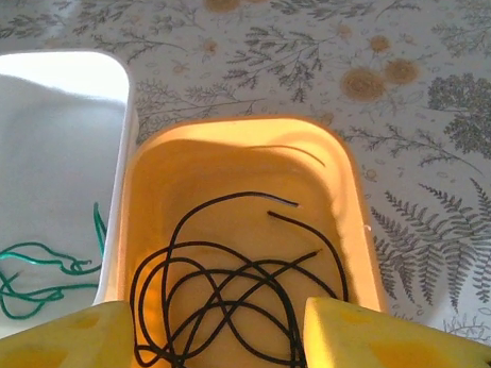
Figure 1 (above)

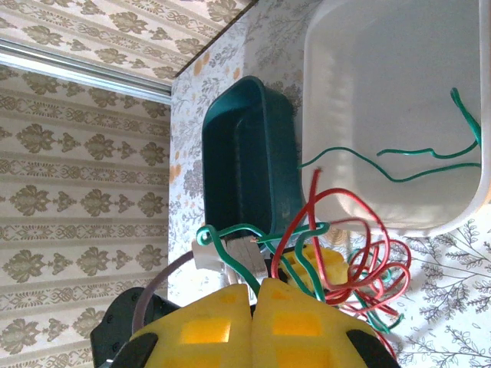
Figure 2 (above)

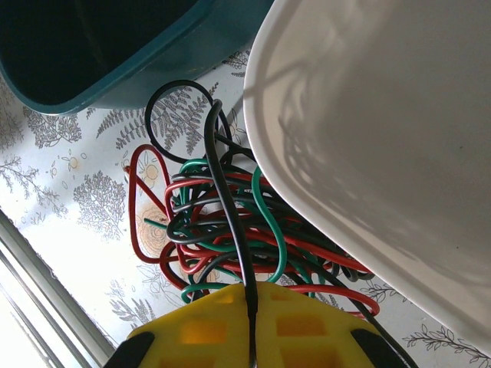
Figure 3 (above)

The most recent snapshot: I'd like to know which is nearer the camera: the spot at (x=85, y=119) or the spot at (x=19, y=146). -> Between the spot at (x=85, y=119) and the spot at (x=19, y=146), the lens is nearest to the spot at (x=85, y=119).
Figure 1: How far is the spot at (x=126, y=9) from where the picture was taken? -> The spot at (x=126, y=9) lies at roughly 44.5 cm from the camera.
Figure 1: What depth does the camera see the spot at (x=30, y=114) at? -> Measured from the camera, the spot at (x=30, y=114) is 38.5 cm away.
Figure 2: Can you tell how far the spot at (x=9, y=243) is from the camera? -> The estimated depth of the spot at (x=9, y=243) from the camera is 62.2 cm.
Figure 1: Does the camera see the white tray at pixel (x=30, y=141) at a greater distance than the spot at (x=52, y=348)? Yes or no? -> yes
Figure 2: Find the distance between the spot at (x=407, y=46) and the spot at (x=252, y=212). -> Going straight from the spot at (x=407, y=46) to the spot at (x=252, y=212) covers 30.0 cm.
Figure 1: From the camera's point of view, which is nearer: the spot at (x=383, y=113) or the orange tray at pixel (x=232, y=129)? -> Looking at the spot at (x=383, y=113) and the orange tray at pixel (x=232, y=129), what sits nearer the lens is the orange tray at pixel (x=232, y=129).
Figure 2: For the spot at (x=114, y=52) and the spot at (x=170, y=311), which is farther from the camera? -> As for the spot at (x=114, y=52) and the spot at (x=170, y=311), the farther away is the spot at (x=114, y=52).
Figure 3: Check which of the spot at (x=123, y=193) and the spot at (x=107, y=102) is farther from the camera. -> Comparing the spot at (x=123, y=193) with the spot at (x=107, y=102), the object at greater depth is the spot at (x=123, y=193).
